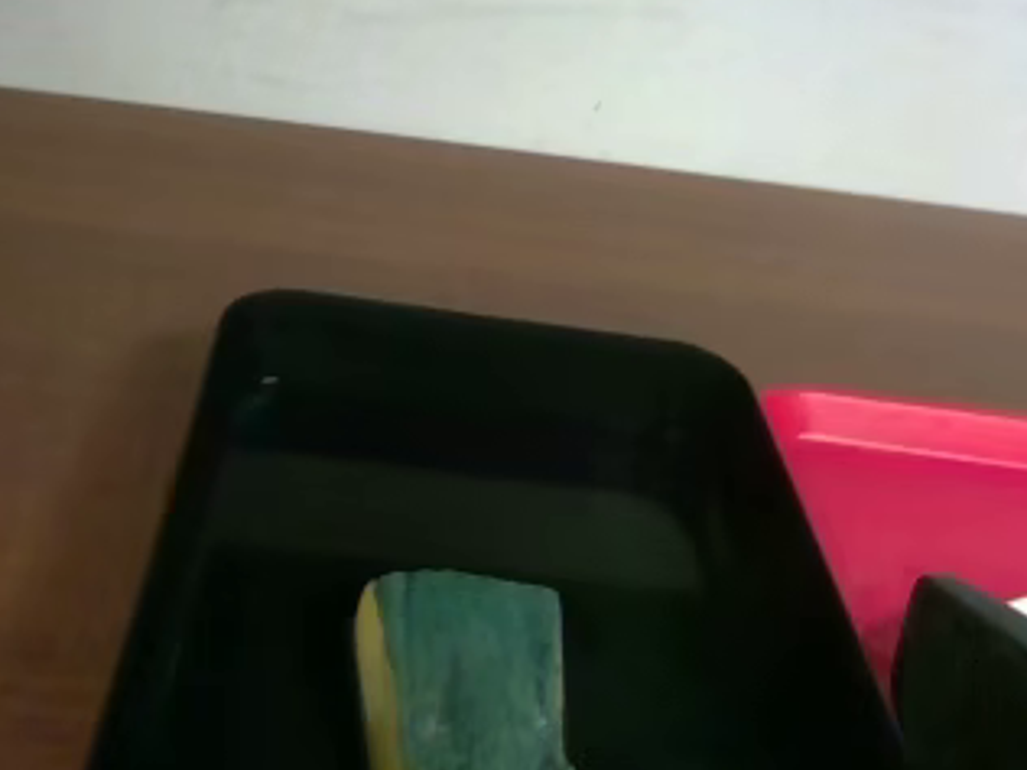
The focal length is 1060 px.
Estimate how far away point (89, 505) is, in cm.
33.9
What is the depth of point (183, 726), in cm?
27.2
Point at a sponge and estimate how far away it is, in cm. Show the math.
Pixel: (459, 635)
Endpoints: (365, 723), (559, 707)
Size in the image = sqrt((559 - 365)^2 + (723 - 707)^2) = 195 px
Actual size ≈ 4.8 cm
Depth = focal length * actual size / size in the image = 1060 * 4.8 / 195 = 26.1 cm
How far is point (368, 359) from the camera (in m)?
0.39
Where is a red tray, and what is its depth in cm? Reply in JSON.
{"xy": [1015, 505], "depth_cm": 39.8}
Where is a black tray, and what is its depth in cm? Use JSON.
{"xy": [417, 440], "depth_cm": 38.1}
